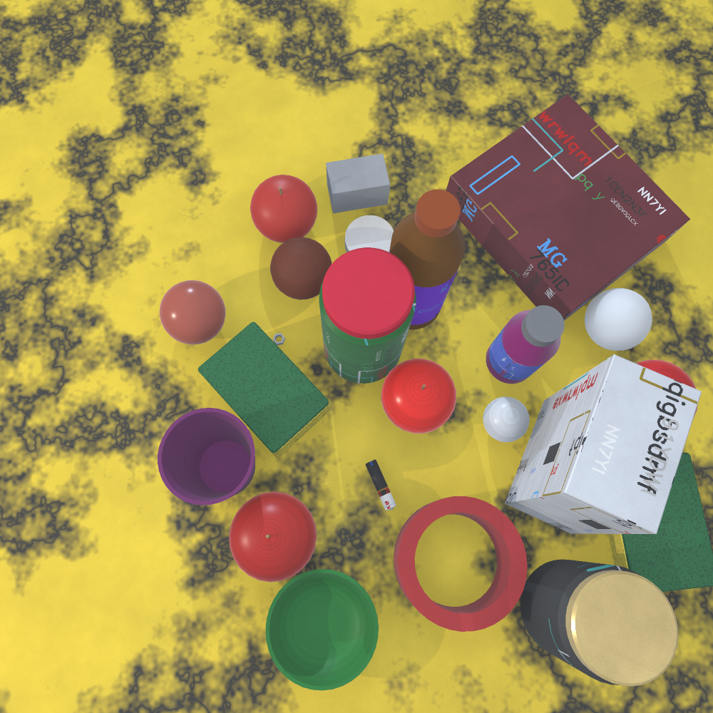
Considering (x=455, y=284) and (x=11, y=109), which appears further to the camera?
(x=11, y=109)

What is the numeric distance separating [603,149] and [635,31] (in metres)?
0.197

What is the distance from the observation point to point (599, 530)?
1.605 ft

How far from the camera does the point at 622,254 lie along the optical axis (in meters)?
0.584

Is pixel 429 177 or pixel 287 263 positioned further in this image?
pixel 429 177

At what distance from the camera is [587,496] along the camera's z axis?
1.362ft

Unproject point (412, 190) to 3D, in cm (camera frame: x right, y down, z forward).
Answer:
(5.6, -16.6, 65.1)

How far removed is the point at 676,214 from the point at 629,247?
58 mm

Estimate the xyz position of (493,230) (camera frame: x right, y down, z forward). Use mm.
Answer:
(125, -116, 598)

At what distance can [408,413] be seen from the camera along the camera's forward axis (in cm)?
53.8

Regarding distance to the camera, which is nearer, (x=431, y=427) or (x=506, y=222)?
(x=431, y=427)

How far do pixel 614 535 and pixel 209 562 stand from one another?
34.5 centimetres

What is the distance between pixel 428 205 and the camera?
0.444 m

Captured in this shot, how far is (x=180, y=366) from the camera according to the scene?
59.9 cm

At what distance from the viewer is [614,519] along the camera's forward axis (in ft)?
1.395

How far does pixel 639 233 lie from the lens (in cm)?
58.9

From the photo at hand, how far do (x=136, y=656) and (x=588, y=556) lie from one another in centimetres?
38.9

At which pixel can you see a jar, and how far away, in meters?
(600, 620), 0.431 meters
